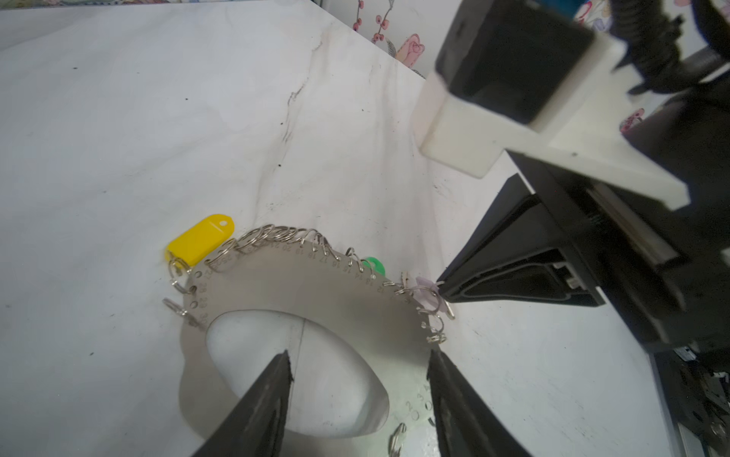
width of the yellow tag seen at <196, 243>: 23mm
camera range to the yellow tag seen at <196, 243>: 178mm
